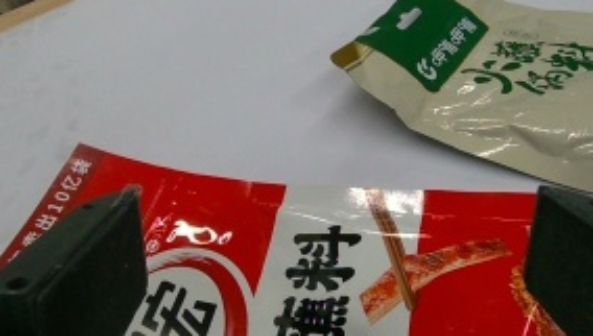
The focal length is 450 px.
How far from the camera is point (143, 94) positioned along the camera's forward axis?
0.27 m

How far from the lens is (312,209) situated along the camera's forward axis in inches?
7.33

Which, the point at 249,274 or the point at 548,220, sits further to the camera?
the point at 249,274

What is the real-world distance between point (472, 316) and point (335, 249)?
52mm

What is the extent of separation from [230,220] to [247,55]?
12.7 centimetres

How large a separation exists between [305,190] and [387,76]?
6.8cm

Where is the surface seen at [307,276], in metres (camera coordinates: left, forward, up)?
(-0.004, 0.164, -0.040)

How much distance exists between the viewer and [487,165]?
0.642 feet

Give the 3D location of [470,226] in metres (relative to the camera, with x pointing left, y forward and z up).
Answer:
(-0.062, 0.162, -0.021)

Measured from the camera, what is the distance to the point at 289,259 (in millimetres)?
173

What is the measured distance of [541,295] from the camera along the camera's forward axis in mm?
92

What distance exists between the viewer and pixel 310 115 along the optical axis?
0.23 metres

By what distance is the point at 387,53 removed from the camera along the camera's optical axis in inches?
8.83

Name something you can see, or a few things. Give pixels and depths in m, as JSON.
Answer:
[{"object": "red packet", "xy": [347, 318], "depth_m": 0.148}]

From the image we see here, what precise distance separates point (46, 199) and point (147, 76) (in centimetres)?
11.5

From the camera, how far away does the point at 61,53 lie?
0.32 m

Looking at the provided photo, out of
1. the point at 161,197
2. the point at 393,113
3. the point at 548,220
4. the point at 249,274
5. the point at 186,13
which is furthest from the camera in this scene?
the point at 186,13

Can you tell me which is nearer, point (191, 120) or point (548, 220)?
point (548, 220)
